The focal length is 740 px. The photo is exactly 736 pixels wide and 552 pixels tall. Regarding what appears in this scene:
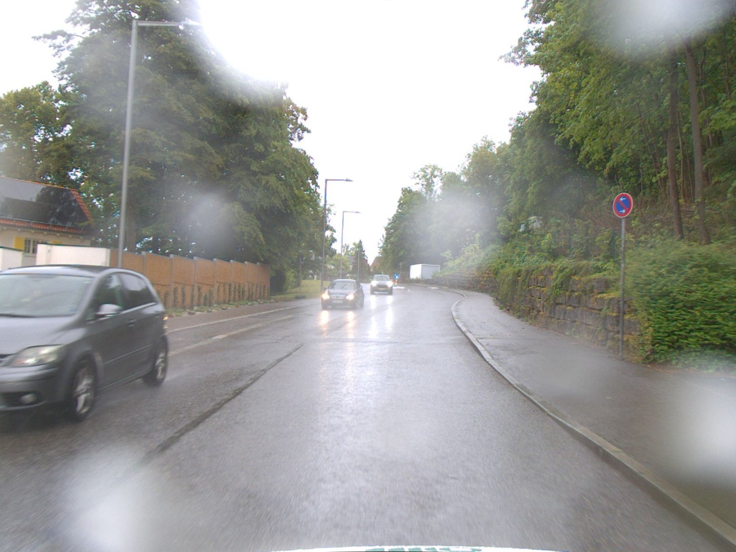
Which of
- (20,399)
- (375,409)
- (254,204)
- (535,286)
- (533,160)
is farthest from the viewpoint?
(533,160)

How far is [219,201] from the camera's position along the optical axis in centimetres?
3954

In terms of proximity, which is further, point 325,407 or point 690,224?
point 690,224

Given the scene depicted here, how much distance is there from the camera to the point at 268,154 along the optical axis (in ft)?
130

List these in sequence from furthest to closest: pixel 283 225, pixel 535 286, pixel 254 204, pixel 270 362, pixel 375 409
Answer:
pixel 283 225 > pixel 254 204 > pixel 535 286 > pixel 270 362 > pixel 375 409

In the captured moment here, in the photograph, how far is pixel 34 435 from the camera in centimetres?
762

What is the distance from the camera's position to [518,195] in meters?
58.4

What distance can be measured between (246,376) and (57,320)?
3.97 meters

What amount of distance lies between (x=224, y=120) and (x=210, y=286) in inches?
481

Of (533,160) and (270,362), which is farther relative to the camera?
(533,160)

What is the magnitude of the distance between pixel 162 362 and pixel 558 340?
398 inches

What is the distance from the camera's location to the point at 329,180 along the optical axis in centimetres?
5351

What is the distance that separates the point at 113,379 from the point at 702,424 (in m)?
6.32

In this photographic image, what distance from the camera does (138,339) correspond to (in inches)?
361

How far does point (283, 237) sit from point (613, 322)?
2648 centimetres

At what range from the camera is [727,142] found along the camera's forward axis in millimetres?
22075

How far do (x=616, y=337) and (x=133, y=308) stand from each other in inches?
373

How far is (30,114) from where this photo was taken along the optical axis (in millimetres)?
55218

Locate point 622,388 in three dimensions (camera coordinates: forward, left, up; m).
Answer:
(9.91, -3.42, -1.45)

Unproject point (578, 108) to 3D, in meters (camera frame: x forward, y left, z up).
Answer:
(21.73, -6.21, 4.71)

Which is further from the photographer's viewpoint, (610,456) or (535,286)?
(535,286)

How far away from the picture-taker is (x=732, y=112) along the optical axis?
19601mm

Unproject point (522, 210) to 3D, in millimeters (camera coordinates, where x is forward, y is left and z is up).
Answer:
(59379, -12439, 4994)
